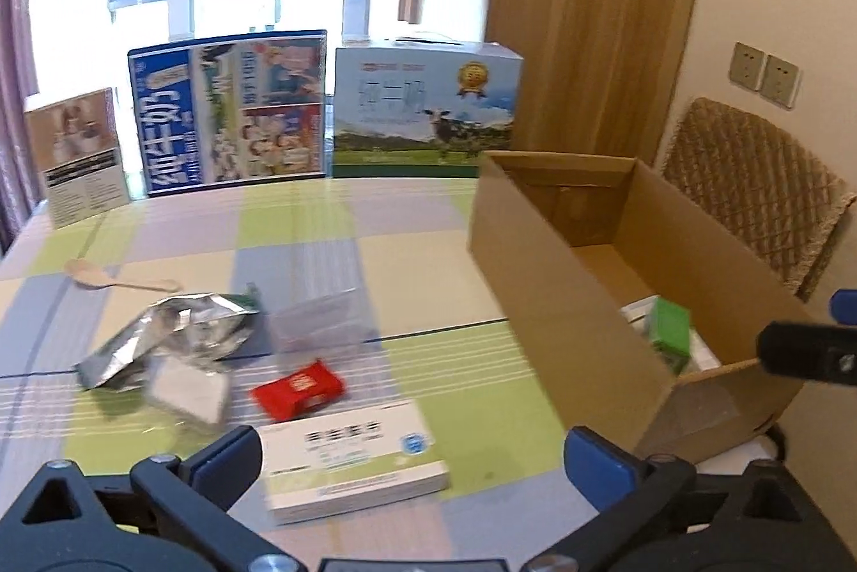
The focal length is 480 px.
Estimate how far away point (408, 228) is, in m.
0.58
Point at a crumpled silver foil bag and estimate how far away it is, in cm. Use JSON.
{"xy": [168, 337], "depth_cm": 35.9}
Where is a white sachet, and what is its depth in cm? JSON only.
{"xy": [190, 391], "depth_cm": 32.3}
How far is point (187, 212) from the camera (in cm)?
57.3
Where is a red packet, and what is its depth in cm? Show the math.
Position in the image: (299, 388)
Endpoints: (262, 409), (337, 376)
Size in the image = sqrt((337 - 262)**2 + (409 - 376)**2) = 82 px
Actual size ~ 6.4 cm
Distance from the camera = focal length * actual size / size in the image = 480 * 6.4 / 82 = 37.5 cm
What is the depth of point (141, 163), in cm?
55.7
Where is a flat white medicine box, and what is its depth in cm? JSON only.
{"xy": [353, 465], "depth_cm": 30.6}
